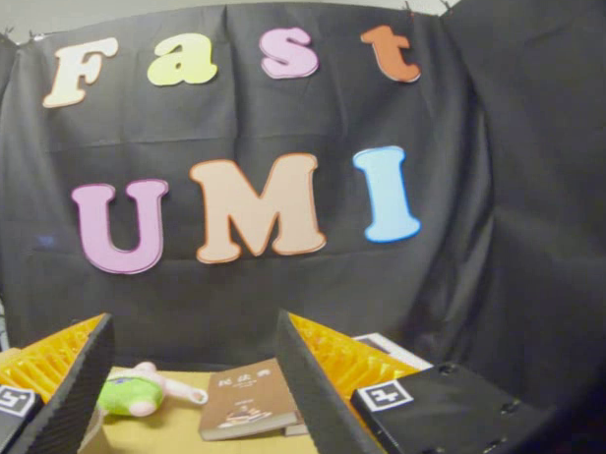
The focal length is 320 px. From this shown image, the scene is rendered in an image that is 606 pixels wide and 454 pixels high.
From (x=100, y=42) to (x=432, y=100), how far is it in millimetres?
1283

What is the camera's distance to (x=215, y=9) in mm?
964

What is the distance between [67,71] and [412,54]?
4.435 ft

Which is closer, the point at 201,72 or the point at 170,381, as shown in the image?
the point at 170,381

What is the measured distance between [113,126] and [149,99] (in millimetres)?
158

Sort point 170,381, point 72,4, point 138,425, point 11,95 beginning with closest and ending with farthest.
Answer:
point 138,425 → point 170,381 → point 11,95 → point 72,4

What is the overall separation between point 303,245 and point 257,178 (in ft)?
0.85

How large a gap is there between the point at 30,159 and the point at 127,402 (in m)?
0.94

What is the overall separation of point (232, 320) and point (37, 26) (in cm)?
167.3

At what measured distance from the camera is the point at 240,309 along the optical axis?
34.91 inches

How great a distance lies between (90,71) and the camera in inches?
33.19

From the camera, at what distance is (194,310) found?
2.824 feet

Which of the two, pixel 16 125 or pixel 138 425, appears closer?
pixel 138 425

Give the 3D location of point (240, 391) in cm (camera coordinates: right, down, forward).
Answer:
(-9.5, 38.1, 56.4)

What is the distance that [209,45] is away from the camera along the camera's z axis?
37.10 inches

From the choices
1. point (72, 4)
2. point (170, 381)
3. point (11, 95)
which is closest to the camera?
point (170, 381)

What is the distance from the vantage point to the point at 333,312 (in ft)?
3.02

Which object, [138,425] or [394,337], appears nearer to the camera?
[138,425]

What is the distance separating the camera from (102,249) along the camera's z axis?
0.82 m

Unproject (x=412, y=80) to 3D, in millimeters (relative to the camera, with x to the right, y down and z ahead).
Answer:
(449, -584, 1037)

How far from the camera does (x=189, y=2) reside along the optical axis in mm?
1194

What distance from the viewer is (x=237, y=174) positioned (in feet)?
2.98

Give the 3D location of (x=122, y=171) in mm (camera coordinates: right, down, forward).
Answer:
(-538, -190, 848)
